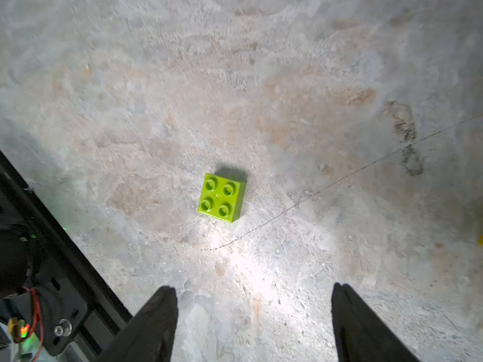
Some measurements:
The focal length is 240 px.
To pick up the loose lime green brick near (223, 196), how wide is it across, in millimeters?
Approx. 35 mm
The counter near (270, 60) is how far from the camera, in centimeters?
Approx. 21.1 cm
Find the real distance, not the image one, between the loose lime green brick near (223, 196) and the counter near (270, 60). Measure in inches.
Approx. 4.6 in
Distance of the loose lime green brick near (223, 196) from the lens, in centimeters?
Approx. 19.8 cm
